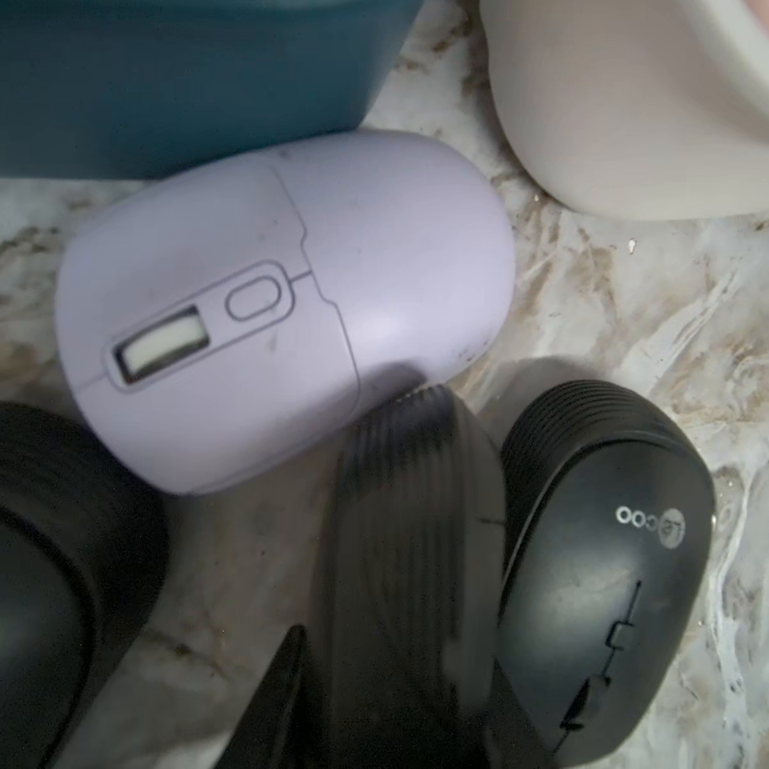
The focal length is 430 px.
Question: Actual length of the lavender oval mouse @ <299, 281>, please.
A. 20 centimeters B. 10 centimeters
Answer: B

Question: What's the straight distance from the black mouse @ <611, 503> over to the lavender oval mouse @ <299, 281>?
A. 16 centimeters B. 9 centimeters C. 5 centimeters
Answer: B

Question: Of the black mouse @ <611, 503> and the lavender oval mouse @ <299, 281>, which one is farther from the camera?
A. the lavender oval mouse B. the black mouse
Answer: B

